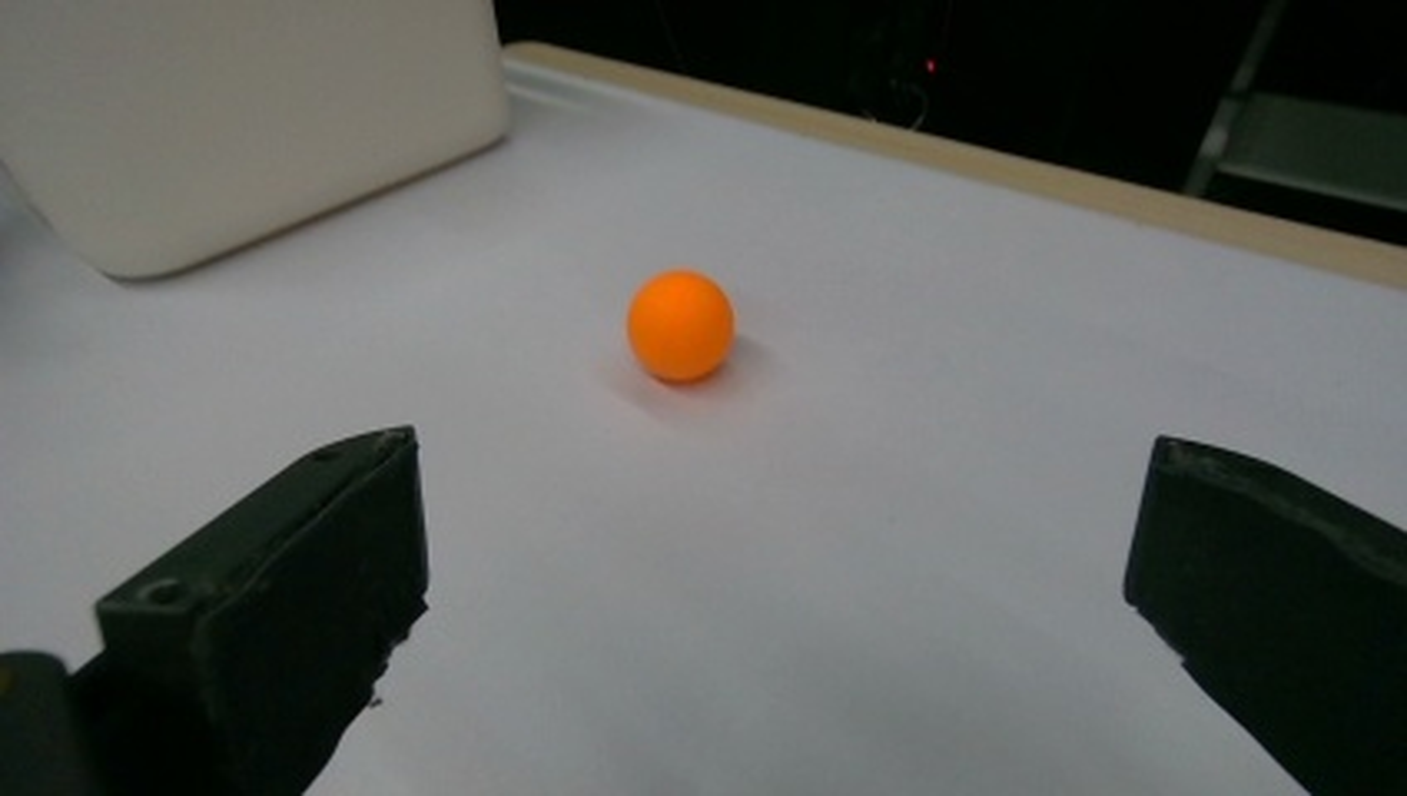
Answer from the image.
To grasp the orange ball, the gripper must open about four centimetres.
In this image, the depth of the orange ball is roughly twenty-five centimetres.
